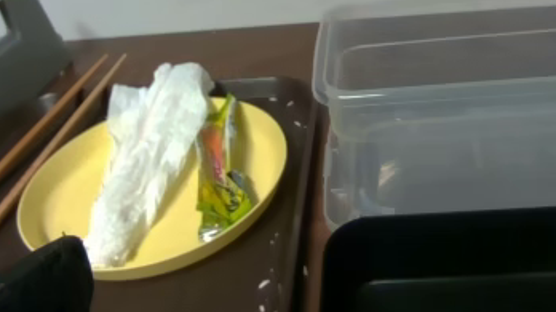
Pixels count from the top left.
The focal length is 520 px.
Which side edge of the image, right or left, would the yellow plate near x=53, y=212 reach first if pushed sideways along the shortest route out?
left

Suppose two grippers wait at opposite side edges of the image. Which one, right or left, has the longer reach to the yellow plate near x=53, y=212?
right

